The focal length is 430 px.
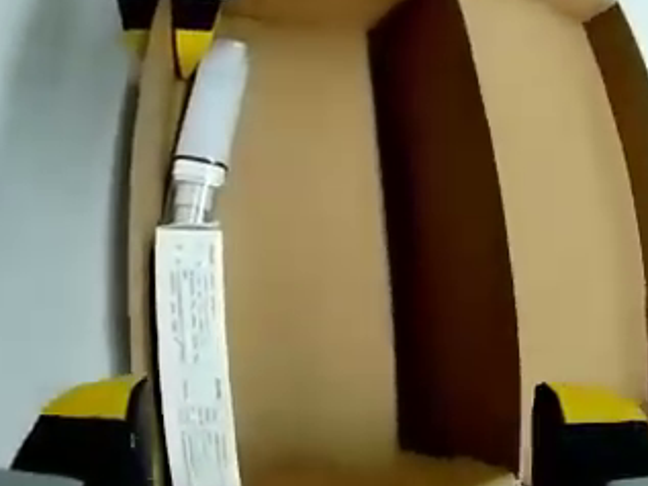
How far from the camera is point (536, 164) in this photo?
0.669 ft

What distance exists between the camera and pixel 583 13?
9.88 inches

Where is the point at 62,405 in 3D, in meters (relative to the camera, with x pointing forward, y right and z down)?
(0.087, -0.063, 0.042)

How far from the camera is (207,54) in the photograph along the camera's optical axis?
226 millimetres

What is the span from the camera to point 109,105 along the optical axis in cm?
23.4

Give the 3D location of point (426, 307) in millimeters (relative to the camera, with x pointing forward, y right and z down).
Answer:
(244, 59, 38)

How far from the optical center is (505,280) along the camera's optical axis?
18.6cm

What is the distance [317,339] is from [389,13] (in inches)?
8.55

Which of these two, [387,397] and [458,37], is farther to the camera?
[387,397]

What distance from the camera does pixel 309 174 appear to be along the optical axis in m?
0.262

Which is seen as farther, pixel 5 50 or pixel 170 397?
pixel 5 50

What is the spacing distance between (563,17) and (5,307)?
419mm

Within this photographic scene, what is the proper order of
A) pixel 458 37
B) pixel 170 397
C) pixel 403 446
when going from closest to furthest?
pixel 170 397 < pixel 458 37 < pixel 403 446

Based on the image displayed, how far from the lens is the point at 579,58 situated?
25.1 cm

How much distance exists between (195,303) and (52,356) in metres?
0.113

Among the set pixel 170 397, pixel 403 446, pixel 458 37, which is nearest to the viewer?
pixel 170 397

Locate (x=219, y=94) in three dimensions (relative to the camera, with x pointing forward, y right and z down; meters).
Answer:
(0.220, -0.057, -0.080)

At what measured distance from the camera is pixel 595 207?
0.731ft

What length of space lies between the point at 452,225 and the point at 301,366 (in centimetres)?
11.5

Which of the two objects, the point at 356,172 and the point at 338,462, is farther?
the point at 356,172

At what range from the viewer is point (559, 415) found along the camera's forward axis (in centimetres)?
8.6

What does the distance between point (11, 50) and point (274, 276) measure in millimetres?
241

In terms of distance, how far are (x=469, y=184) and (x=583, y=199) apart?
77 millimetres
